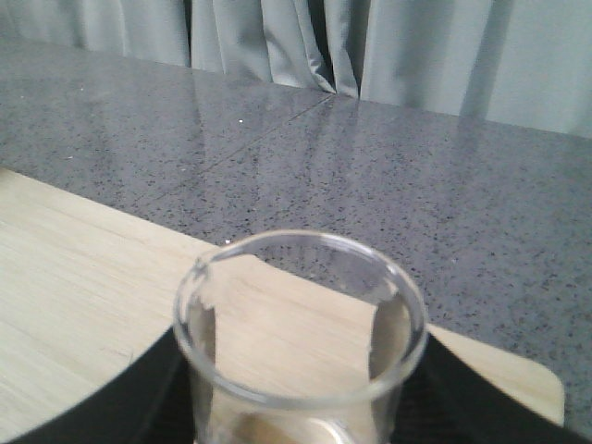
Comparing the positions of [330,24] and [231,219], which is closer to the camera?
[231,219]

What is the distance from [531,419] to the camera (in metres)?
0.067

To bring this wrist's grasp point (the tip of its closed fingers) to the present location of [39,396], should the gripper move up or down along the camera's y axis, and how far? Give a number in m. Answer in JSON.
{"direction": "down", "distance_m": 0.023}

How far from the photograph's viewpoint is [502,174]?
0.331 metres

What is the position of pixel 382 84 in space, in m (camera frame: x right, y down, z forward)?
(0.086, -0.132, 0.471)

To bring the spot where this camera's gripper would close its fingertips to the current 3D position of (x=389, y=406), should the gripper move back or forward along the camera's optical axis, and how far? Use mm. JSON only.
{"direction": "back", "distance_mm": 35}

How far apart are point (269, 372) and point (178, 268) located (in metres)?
0.080

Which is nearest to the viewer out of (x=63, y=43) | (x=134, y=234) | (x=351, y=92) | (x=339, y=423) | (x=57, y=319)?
(x=339, y=423)

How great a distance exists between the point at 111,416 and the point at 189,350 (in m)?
0.017

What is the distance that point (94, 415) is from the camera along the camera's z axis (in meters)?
0.068

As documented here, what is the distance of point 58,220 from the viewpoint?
8.61 inches

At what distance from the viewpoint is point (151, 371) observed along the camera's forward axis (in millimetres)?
81

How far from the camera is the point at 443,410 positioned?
7.2 centimetres

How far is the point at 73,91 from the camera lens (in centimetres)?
46.6

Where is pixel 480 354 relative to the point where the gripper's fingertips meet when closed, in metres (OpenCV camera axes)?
(0.060, 0.016, 0.036)

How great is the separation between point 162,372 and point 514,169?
322 millimetres

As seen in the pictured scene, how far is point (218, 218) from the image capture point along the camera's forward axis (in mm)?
259

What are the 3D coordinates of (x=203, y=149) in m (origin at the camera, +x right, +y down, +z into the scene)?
(-0.073, -0.048, 0.349)

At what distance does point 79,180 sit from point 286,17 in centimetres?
29.1

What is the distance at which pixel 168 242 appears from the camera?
0.206 metres

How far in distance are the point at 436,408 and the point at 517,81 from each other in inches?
17.28

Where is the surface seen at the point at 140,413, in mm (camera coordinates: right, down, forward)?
(-24, 30, 69)

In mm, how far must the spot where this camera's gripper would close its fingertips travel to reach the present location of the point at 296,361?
13

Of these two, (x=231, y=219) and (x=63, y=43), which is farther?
(x=63, y=43)

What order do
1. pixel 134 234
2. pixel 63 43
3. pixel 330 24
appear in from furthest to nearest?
pixel 63 43, pixel 330 24, pixel 134 234

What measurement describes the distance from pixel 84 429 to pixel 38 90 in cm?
48.8

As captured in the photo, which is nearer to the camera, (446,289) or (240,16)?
(446,289)
